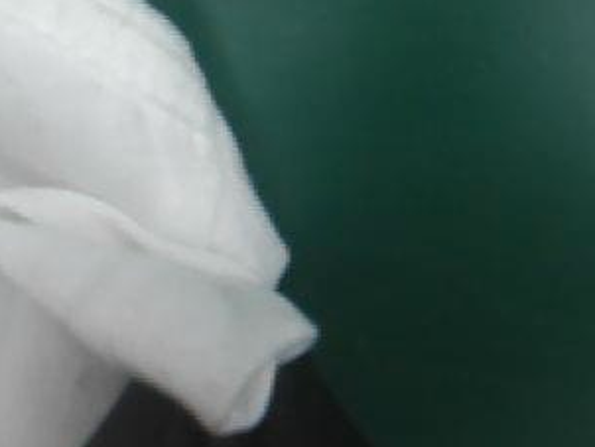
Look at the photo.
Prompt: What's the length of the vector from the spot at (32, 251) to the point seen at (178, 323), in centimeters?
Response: 2.4 cm.

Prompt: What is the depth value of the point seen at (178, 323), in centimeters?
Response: 11.4 cm.

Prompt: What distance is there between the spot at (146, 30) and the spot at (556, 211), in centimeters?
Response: 5.3 cm.

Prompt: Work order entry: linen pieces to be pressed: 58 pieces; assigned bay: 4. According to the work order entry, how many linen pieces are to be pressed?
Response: 58 pieces

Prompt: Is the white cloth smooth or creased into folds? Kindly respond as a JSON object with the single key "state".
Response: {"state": "folded"}

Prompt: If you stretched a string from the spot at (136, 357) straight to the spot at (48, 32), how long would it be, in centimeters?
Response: 4.0 cm.

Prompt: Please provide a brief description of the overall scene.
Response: A piece of white fabric occupies the left side of the view, with soft folds along its surface. Behind it is a plain dark green background, and a black area is visible at the bottom. The image is somewhat blurry.

